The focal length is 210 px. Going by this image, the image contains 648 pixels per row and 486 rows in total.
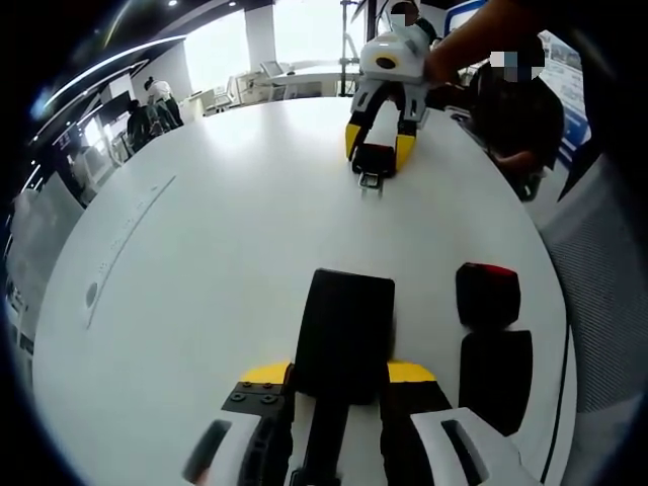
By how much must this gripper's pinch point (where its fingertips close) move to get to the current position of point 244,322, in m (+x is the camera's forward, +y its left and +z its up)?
(0.029, 0.070, 0.012)

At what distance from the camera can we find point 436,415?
55 millimetres

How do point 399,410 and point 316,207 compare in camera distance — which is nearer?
point 399,410

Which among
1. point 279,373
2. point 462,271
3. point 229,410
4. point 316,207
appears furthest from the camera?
point 316,207

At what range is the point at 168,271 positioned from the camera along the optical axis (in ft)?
0.564

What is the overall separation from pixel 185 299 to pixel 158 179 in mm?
330

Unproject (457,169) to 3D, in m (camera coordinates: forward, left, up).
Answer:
(0.260, -0.181, 0.134)

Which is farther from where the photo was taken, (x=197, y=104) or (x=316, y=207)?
(x=197, y=104)

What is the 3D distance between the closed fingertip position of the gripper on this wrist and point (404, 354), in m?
0.045

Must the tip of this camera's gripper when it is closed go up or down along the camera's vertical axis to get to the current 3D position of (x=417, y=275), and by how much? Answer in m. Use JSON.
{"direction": "up", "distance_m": 0.046}

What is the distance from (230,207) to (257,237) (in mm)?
69

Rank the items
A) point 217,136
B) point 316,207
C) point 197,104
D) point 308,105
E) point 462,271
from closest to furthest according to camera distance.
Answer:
point 462,271
point 316,207
point 217,136
point 308,105
point 197,104

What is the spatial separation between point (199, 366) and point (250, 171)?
0.247m

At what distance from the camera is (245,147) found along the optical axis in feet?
1.052

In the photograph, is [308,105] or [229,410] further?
[308,105]

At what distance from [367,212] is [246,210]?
5.06 inches

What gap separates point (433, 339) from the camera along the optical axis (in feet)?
0.434

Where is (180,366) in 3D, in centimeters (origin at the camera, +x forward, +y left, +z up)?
(12.1, 12.1, -8.3)

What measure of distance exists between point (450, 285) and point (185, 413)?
0.232 meters

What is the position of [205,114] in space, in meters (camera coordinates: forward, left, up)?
(2.697, 2.360, 2.640)

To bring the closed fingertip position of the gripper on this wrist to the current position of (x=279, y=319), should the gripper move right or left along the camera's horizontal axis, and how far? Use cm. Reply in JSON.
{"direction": "left", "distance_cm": 4.3}

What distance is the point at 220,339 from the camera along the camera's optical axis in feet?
0.446

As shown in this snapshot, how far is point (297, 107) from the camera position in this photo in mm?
463

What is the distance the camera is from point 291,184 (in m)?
0.237

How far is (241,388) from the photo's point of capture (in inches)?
2.97

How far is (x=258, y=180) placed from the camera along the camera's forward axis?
0.813ft

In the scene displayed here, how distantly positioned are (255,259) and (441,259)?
162 millimetres
